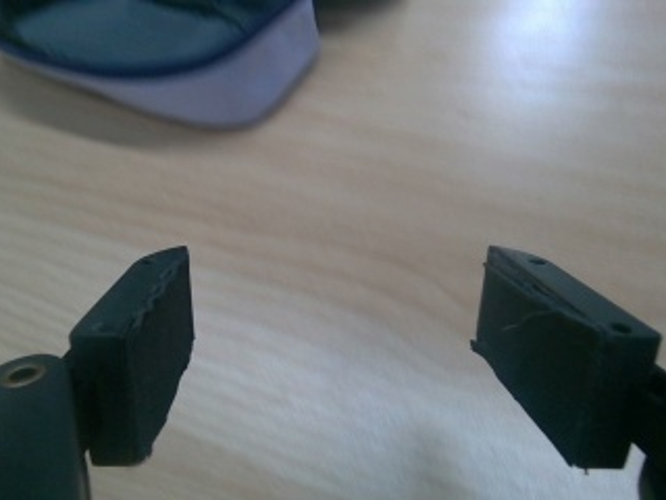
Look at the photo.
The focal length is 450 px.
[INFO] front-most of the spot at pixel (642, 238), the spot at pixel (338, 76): the spot at pixel (642, 238)
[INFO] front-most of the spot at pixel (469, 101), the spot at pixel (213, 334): the spot at pixel (213, 334)
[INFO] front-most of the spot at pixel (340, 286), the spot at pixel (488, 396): the spot at pixel (488, 396)
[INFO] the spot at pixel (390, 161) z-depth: 211 millimeters
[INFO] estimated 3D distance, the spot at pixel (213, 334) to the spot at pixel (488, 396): 94 millimeters
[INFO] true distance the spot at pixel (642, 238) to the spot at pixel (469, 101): 102 millimeters
